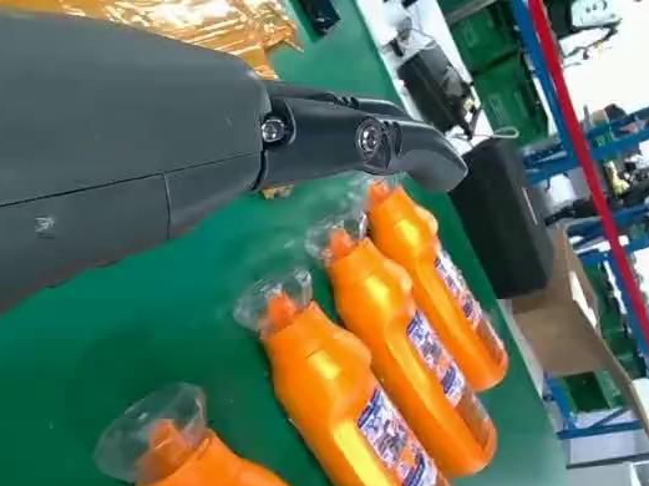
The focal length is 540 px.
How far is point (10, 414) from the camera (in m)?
0.257
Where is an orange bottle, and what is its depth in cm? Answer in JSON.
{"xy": [402, 223], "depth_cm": 54.2}
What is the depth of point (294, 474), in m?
0.401
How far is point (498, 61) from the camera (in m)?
1.920
